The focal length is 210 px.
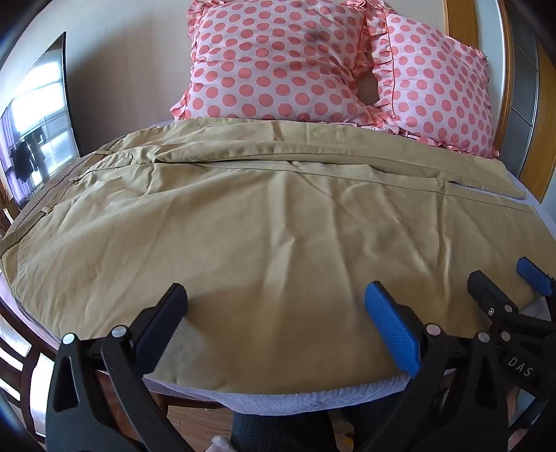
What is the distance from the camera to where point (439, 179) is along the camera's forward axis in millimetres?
224

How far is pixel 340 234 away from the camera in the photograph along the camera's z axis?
0.15m

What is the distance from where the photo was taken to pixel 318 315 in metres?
0.10

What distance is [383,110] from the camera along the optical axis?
43.2 cm

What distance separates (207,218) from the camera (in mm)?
163

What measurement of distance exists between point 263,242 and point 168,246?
0.07 m

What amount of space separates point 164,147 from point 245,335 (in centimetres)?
25.0

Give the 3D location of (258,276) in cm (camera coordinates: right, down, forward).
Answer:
(-1.1, 3.0, 12.4)

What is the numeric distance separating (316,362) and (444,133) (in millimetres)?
538

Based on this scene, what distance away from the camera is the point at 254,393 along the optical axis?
0.240 ft

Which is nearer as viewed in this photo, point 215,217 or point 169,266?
point 169,266

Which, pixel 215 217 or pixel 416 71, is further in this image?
pixel 416 71

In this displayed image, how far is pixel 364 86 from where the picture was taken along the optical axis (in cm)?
46.3

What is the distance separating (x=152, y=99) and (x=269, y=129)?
520 millimetres

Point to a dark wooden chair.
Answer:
[26, 382]

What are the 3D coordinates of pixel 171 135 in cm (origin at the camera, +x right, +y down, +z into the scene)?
(-20.6, -17.7, 35.2)

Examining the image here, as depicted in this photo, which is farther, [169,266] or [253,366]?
[169,266]

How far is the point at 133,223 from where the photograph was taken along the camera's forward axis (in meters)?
0.15
